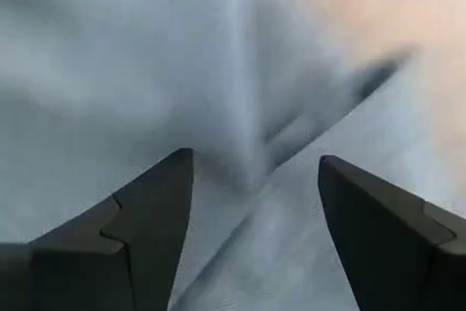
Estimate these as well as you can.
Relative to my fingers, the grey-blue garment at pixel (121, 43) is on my left.
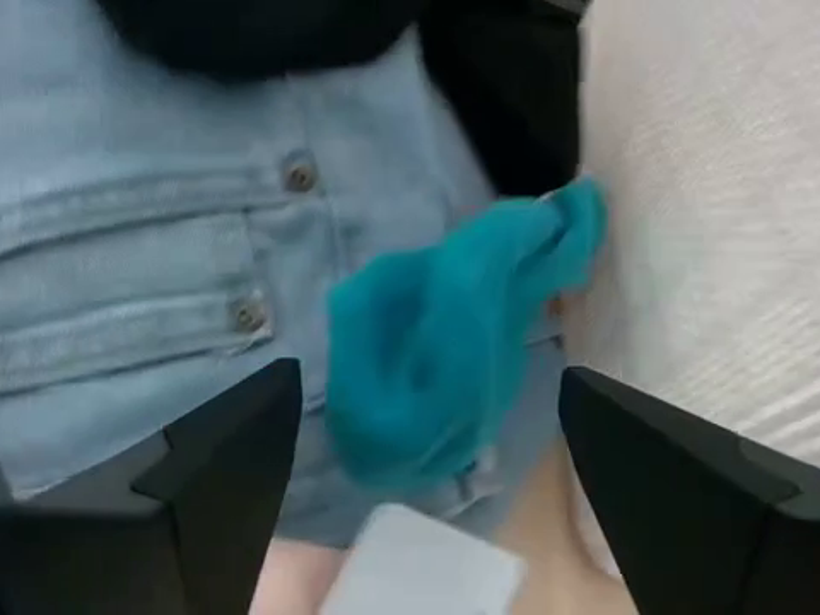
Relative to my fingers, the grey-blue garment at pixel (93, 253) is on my left.
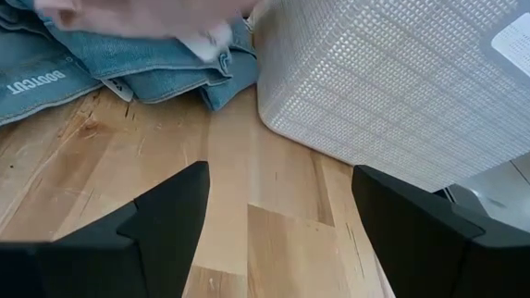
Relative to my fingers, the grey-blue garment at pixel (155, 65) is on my left.
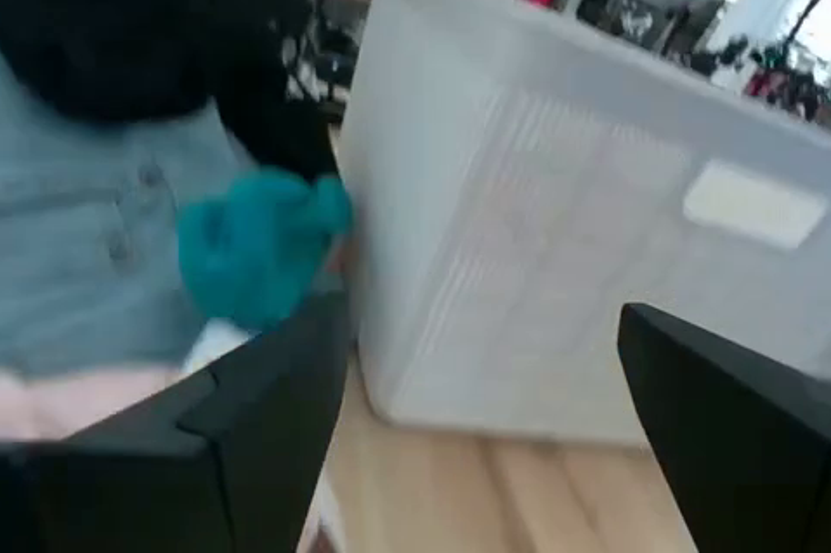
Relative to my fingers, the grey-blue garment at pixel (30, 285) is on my left.
